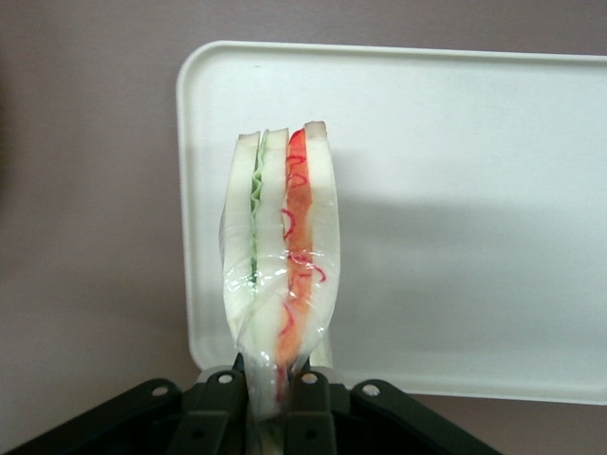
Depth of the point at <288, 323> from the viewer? I'd say 135 mm.
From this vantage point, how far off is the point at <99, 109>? Around 269 mm.
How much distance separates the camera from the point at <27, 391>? 342 mm from the camera.
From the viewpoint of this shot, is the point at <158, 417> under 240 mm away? Yes
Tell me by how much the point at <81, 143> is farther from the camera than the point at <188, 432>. Estimated 190 mm.
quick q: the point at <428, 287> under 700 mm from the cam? Yes
